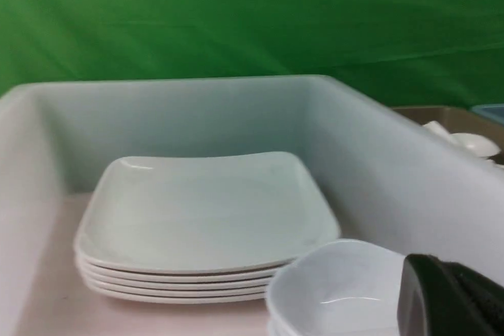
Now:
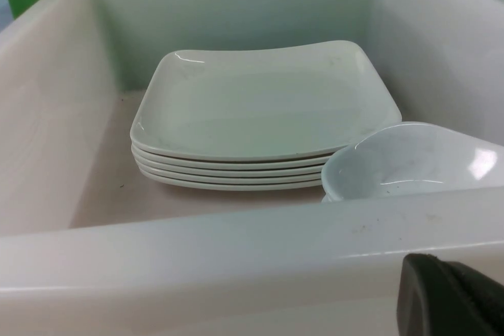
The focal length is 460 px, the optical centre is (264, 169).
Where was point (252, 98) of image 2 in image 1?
[199, 205]
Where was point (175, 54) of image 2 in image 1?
[123, 161]
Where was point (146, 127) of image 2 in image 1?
[92, 237]
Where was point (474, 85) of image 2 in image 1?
[399, 201]
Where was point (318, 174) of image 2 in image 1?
[265, 288]
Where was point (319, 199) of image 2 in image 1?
[264, 309]
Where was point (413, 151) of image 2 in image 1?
[350, 268]
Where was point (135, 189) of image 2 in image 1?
[78, 302]
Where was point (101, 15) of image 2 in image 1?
[50, 122]
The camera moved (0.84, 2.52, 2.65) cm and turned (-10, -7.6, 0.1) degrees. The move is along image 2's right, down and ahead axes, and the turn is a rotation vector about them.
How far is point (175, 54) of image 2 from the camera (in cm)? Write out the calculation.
Same point in image 1: (123, 161)
Lens distortion: small
Corrected for the turn = (123, 161) rotated by (10, 7.6, -0.1) degrees = (186, 81)
Disparity in y = 81 - 54 = 27 px
Pixels from centre = 81 - 169 = -88 px
Depth = (focal length * move down - pixels from centre * move ahead) / disparity = (460 * 2.52 - (-88) * 2.65) / 27 = (1159.2 - (-233.2)) / 27 = 1392.4 / 27 = 51.6 cm
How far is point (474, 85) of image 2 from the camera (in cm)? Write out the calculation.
Same point in image 1: (399, 201)
Lens distortion: small
Corrected for the turn = (399, 201) rotated by (10, 7.6, -0.1) degrees = (469, 120)
Disparity in y = 120 - 85 = 35 px
Pixels from centre = 120 - 169 = -49 px
Depth = (focal length * move down - pixels from centre * move ahead) / disparity = (460 * 2.52 - (-49) * 2.65) / 35 = (1159.2 - (-129.85)) / 35 = 1289.05 / 35 = 36.8 cm
